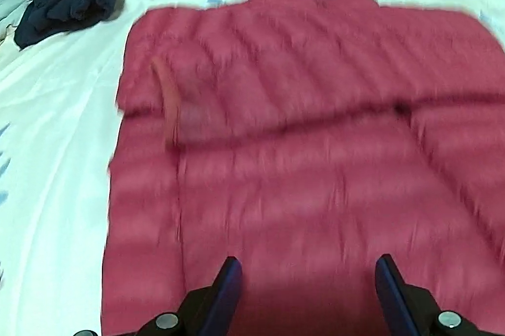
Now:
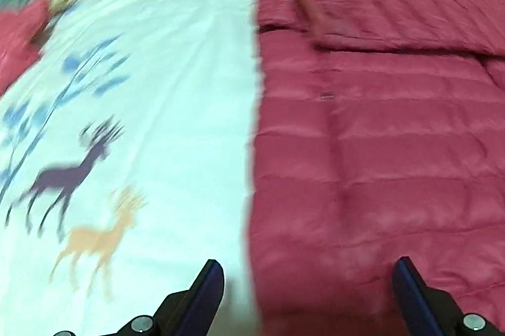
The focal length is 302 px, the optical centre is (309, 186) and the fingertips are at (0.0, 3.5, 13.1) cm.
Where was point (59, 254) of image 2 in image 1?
out of view
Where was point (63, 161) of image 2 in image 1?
out of view
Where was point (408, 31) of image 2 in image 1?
[289, 100]
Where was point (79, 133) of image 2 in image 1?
out of view
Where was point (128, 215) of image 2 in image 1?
out of view
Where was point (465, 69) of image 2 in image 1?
[374, 138]
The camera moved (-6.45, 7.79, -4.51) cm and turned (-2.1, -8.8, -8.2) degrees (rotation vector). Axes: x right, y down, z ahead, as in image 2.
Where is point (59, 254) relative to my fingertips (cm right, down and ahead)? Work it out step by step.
In image 1: out of view, so can't triangulate
Depth ≈ 14.5 cm
Right of the camera ≈ -16.6 cm
Down from the camera ≈ 4.5 cm
Offset = (right, down, depth) - fingertips = (-16.6, 4.5, 14.5) - (0.0, 3.5, 13.1) = (-16.6, 1.0, 1.4) cm
Would the fingertips close on that exact spot? no
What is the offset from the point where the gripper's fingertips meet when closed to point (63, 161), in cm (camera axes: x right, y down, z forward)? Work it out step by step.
In image 1: out of view, so can't triangulate
Depth ≈ 19.3 cm
Right of the camera ≈ -20.9 cm
Down from the camera ≈ -2.1 cm
Offset = (right, down, depth) - fingertips = (-20.9, -2.1, 19.3) - (0.0, 3.5, 13.1) = (-20.9, -5.6, 6.2) cm
Would the fingertips close on that exact spot? no
